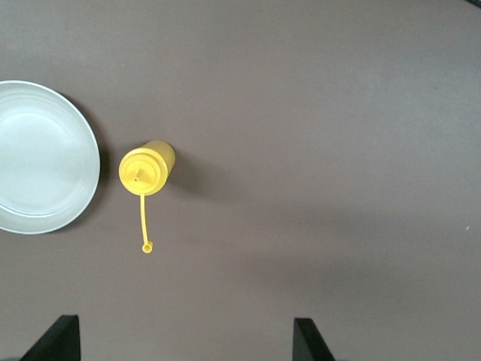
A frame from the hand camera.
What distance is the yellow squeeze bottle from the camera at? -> 349 mm
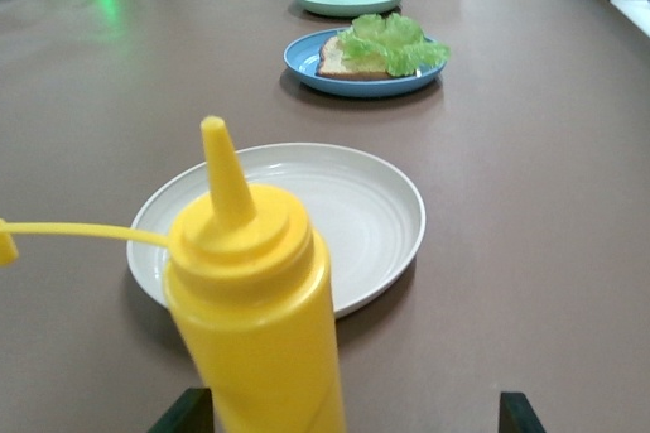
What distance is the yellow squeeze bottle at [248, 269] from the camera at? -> 121 mm
